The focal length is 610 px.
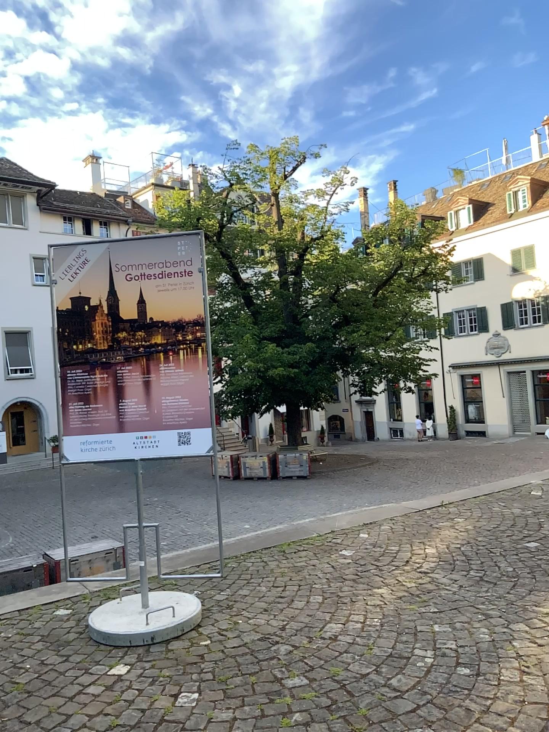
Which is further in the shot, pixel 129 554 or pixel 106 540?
pixel 106 540

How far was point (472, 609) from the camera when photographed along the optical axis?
3.42 metres

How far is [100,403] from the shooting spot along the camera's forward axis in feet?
11.9

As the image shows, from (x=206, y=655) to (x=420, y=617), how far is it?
3.87 ft

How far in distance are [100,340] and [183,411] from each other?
65 centimetres

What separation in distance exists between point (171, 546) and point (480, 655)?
252cm

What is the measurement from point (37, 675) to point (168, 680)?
2.19 feet

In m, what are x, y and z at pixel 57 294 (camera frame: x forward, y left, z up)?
(3.60, 1.27, 0.37)

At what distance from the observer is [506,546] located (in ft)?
14.9

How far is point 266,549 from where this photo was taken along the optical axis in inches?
188

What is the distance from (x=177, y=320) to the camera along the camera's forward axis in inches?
142

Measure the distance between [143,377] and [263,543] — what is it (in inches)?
76.0

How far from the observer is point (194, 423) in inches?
140

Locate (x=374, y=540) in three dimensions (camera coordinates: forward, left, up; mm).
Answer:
(4855, -804, -1446)

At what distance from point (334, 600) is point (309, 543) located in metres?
1.18

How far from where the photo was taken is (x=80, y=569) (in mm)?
4402

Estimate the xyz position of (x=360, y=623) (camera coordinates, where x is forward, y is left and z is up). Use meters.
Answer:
(3.32, -0.47, -1.44)

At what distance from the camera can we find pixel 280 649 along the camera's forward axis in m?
3.07

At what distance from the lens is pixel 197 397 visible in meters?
3.59
